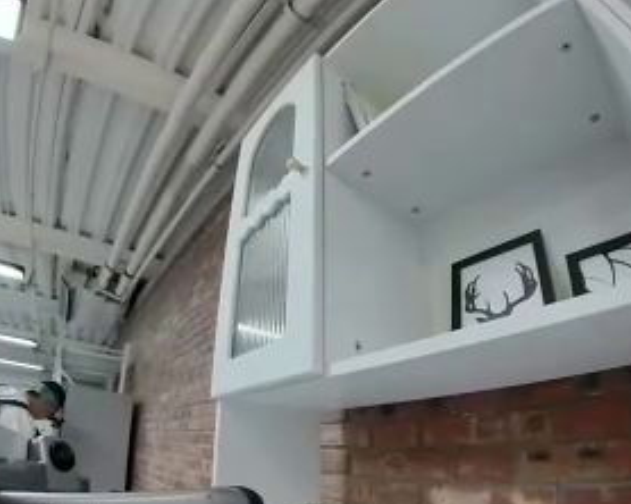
which is nearer, pixel [198, 105] or pixel [314, 66] Pixel [314, 66].
which is nearer, pixel [128, 44] or pixel [262, 48] Pixel [262, 48].
which is nearer, pixel [230, 135] or pixel [166, 346] Pixel [230, 135].
Give me the range from the camera to pixel [155, 55]. Spell it out. One hundred sixty-five centimetres.
how far apart pixel [198, 105] and pixel [155, 55]
Spell it out. Forty centimetres.
Please compute the straight-line distance between pixel [262, 48] and pixel [166, 346]. Spell it out. One hundred seventy-five centimetres.
